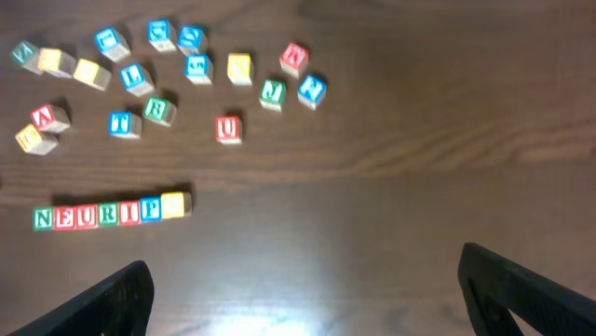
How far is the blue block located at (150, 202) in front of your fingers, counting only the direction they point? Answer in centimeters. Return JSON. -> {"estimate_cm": 27.6}
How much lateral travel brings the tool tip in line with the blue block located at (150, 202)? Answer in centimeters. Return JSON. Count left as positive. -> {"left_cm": 19.6}
